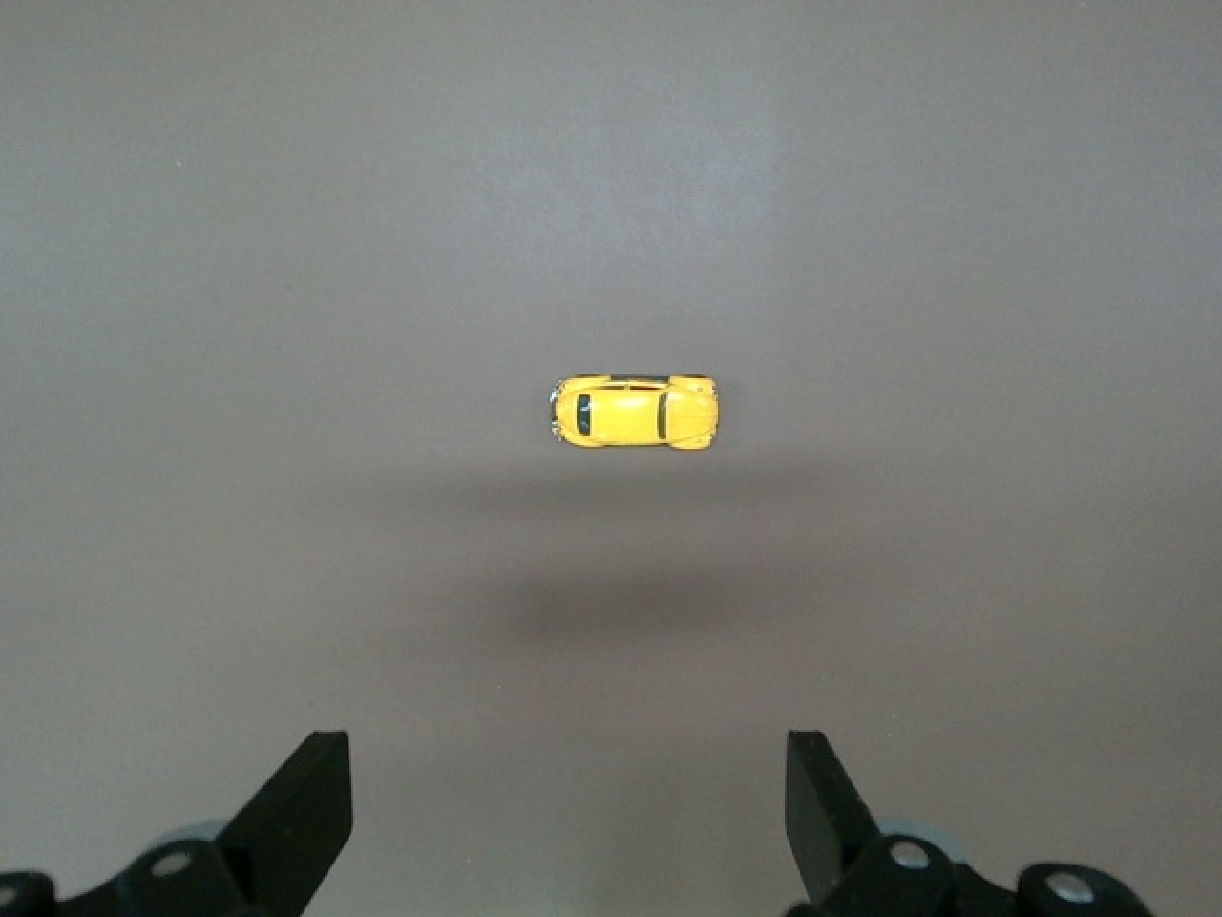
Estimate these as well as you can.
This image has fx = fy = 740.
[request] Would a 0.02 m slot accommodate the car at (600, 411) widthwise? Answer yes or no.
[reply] No
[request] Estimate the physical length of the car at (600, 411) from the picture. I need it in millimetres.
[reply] It's about 109 mm long.
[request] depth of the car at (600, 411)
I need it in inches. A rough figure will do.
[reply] I'd estimate 18 in.
